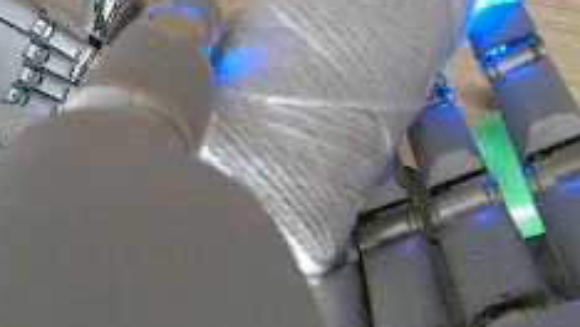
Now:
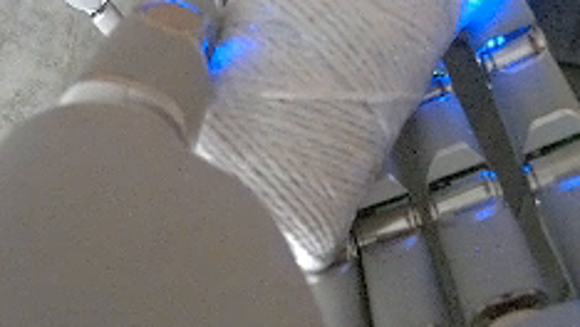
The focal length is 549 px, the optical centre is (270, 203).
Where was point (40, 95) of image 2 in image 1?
out of view
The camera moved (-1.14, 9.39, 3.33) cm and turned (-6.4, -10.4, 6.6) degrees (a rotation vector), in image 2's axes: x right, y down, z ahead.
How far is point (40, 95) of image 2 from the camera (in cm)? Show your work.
Match in image 1: out of view, so can't triangulate
Estimated depth ≈ 94.2 cm
